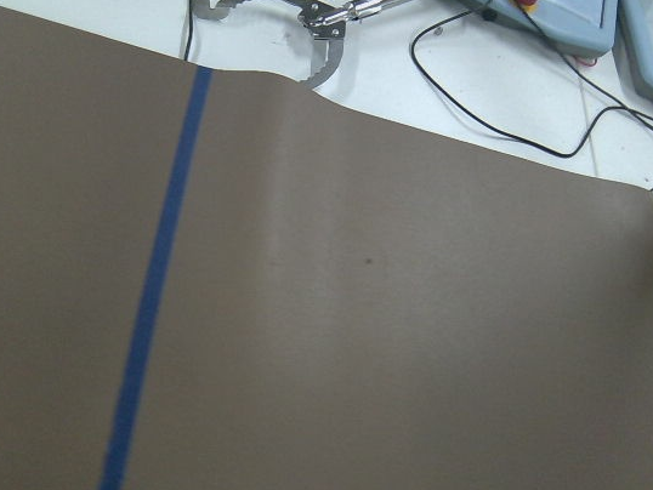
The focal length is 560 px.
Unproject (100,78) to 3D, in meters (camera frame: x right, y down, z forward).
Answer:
(-0.139, -0.103, 0.348)

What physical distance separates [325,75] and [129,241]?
12.06 inches

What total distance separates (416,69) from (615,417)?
1.286ft

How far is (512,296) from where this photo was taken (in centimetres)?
36.5

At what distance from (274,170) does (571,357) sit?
0.723 ft

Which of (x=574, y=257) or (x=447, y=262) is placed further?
(x=574, y=257)

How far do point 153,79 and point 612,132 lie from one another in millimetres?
516

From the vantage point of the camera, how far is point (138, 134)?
338 mm

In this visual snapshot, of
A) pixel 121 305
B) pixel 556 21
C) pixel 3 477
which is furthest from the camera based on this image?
pixel 556 21

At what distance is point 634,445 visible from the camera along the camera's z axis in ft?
1.117

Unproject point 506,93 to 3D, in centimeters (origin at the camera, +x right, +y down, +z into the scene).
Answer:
(19.5, -16.4, 62.1)

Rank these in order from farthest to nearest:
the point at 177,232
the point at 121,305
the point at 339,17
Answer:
1. the point at 339,17
2. the point at 177,232
3. the point at 121,305

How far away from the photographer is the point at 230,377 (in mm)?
287

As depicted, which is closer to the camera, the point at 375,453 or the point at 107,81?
the point at 375,453

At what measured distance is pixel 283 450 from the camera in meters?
0.278

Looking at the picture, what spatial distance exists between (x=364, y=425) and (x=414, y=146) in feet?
0.652

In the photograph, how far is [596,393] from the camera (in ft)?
1.147

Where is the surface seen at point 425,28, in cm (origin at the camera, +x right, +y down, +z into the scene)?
(10.9, -23.8, 63.1)

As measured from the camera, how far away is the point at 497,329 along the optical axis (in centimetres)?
35.0

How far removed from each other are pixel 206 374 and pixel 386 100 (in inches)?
14.55

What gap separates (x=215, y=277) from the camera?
31.0cm

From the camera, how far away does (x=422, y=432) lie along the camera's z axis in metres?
0.305

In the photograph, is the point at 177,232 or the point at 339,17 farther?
the point at 339,17
